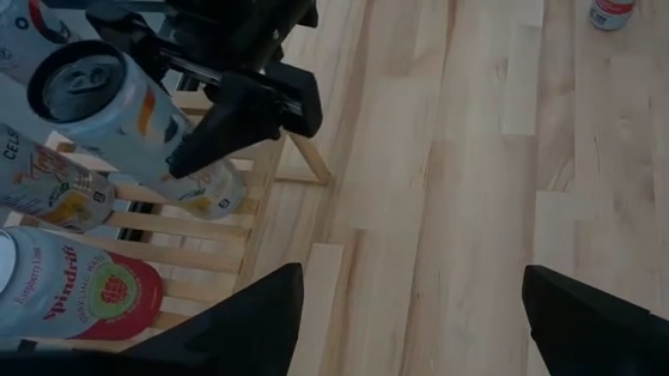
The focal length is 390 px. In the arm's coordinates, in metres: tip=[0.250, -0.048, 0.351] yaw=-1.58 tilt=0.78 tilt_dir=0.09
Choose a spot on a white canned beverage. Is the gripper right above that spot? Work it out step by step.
White canned beverage: pixel (60, 193)
Spot straight below the gripper: (427, 366)
Offset right in the picture ≈ -0.287 m
Offset up in the picture ≈ 0.118 m
Picture right, in the arm's axes = (cos(yaw), sin(yaw)) = (cos(-1.58), sin(-1.58)) = (-0.009, -1.000)
Picture up, in the arm's axes = (-sin(yaw), cos(yaw)) = (1.000, -0.009)
Move = offset right × picture right + offset up × picture up = -0.287 × (-0.009, -1.000) + 0.118 × (1.000, -0.009) = (0.121, 0.286) m
Goal = tip + move = (0.250, -0.048) + (0.121, 0.286) = (0.371, 0.238) m
Distance to move = √(0.121² + 0.286²) = 0.311 m
Lined up (within 0.02 m)? 0.311 ≥ 0.02, so no
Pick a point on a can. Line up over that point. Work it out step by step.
Can: pixel (93, 95)
Spot straight below the gripper: (427, 366)
Offset right in the picture ≈ -0.169 m
Offset up in the picture ≈ 0.116 m
Picture right, in the arm's axes = (cos(yaw), sin(yaw)) = (cos(-1.58), sin(-1.58)) = (-0.009, -1.000)
Picture up, in the arm's axes = (-sin(yaw), cos(yaw)) = (1.000, -0.009)
Move = offset right × picture right + offset up × picture up = -0.169 × (-0.009, -1.000) + 0.116 × (1.000, -0.009) = (0.118, 0.168) m
Goal = tip + move = (0.250, -0.048) + (0.118, 0.168) = (0.368, 0.120) m
Distance to move = √(0.118² + 0.168²) = 0.205 m
Lined up before moving (within 0.02 m)? 0.205 ≥ 0.02, so no
